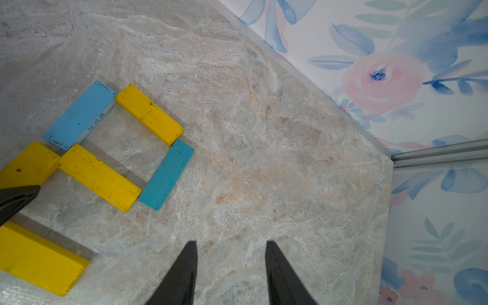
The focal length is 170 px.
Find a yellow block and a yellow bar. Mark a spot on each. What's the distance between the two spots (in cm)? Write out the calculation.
Yellow block: pixel (131, 98), depth ~ 23.0 cm
Yellow bar: pixel (34, 259), depth ~ 17.1 cm
Difference in the image plane ~ 18.0 cm
Depth difference = 23.0 - 17.1 = 5.9 cm
Distance = sqrt(difference in the image plane**2 + depth difference**2) = sqrt(18.0**2 + 5.9**2) = 18.9 cm
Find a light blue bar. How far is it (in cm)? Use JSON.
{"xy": [80, 119], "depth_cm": 20.6}
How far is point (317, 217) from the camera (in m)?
0.32
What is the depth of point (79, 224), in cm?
19.9
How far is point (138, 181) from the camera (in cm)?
22.8
